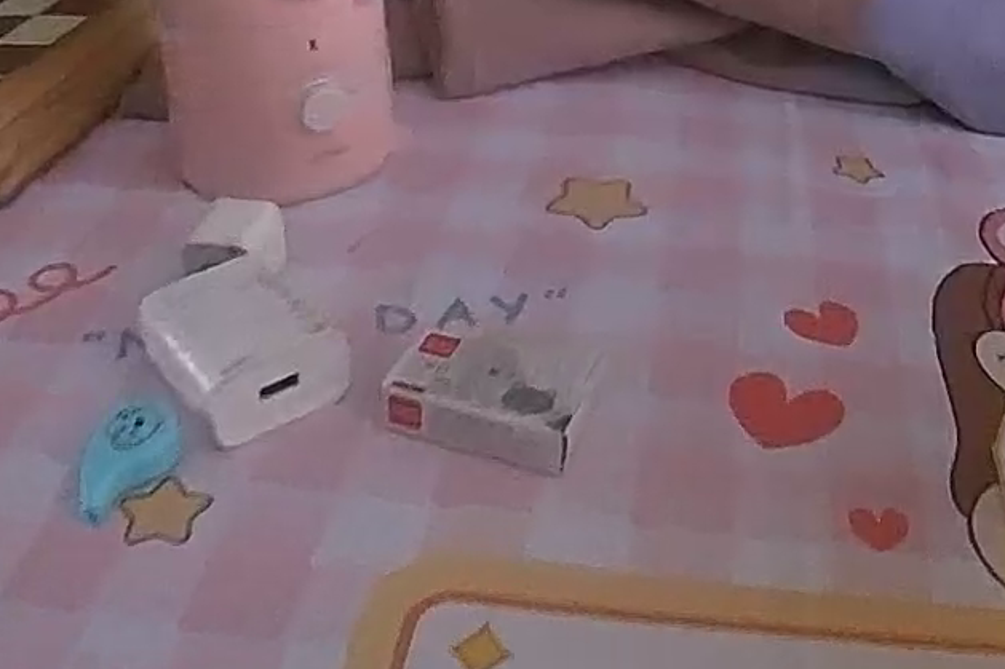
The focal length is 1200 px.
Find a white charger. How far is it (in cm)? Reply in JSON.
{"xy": [243, 358], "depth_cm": 32.4}
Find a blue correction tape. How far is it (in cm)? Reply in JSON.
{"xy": [131, 459], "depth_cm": 31.9}
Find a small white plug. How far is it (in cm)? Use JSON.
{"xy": [235, 238], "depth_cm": 36.8}
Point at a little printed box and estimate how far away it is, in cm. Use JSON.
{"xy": [491, 398], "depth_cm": 32.5}
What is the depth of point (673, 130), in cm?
47.3
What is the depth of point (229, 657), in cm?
28.0
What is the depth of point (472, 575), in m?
0.299
